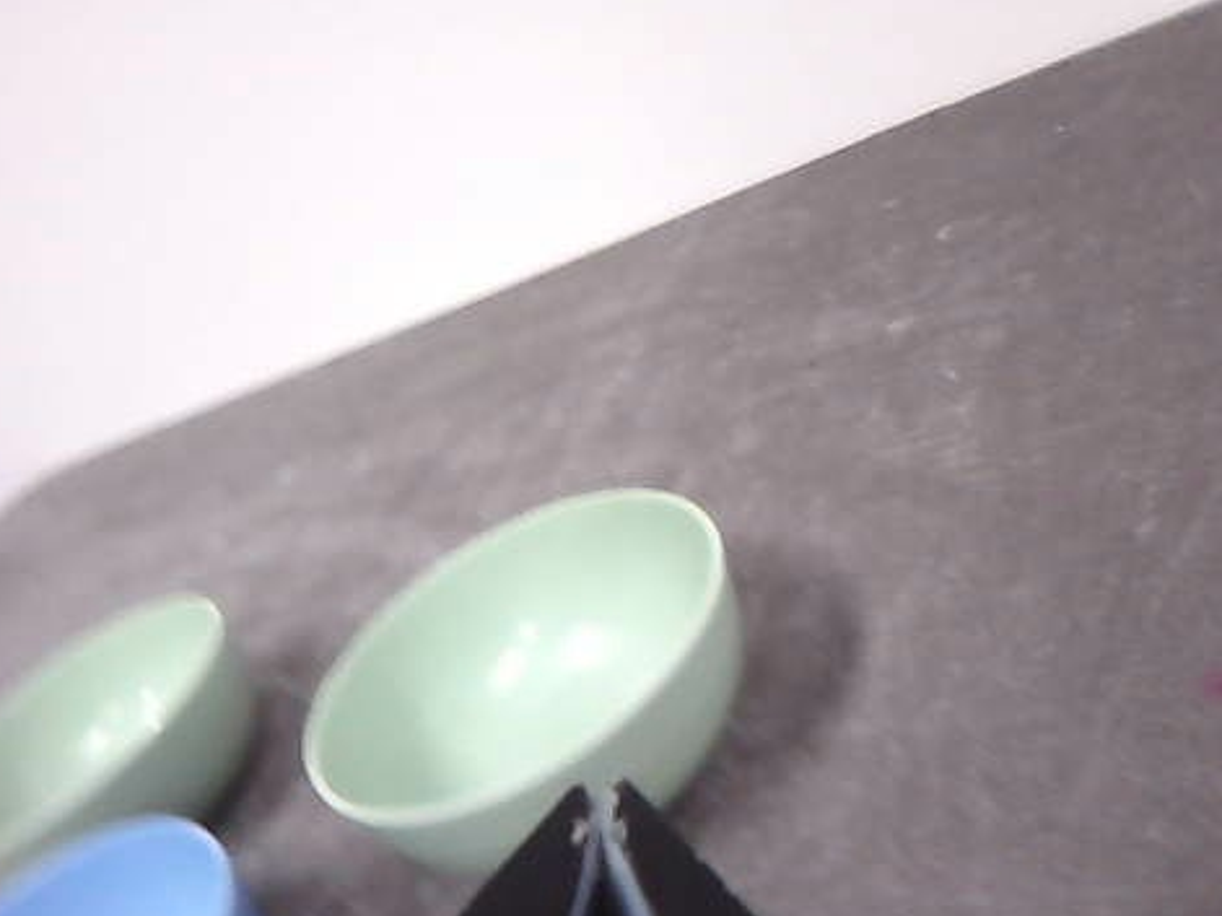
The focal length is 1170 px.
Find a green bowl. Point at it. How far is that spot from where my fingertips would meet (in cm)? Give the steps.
Where the fingertips would meet: pixel (600, 816), depth ≈ 13.4 cm
Green bowl: pixel (561, 652), depth ≈ 40.1 cm
Ahead = object depth - fingertip depth = 40.1 - 13.4 = 26.7 cm
Right of the fingertips ≈ -1.4 cm
Down from the fingertips ≈ -0.4 cm
Total distance = √(ahead² + right² + down²) = √(26.7² + (-1.4)² + (-0.4)²) = 26.7 cm
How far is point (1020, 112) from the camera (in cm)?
63.2
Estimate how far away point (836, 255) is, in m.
0.598
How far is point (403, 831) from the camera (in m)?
0.294
